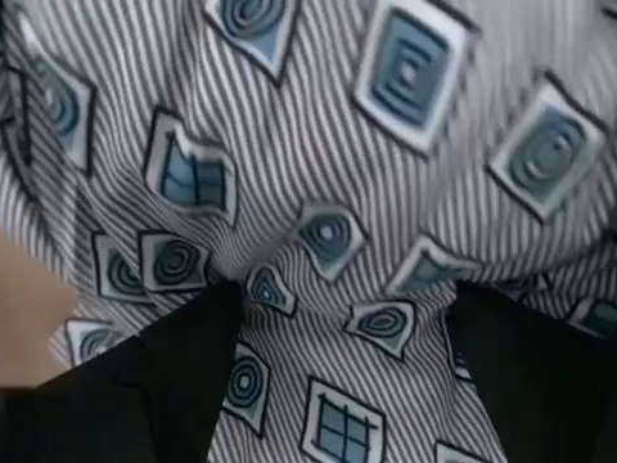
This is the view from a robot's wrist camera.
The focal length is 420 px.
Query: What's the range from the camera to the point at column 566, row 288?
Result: About 9.0 cm
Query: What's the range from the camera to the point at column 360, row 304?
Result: About 9.6 cm
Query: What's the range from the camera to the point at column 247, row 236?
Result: About 9.0 cm
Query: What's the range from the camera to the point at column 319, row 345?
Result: About 10.5 cm
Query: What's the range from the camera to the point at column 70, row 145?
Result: About 8.8 cm
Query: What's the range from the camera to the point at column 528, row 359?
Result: About 7.4 cm
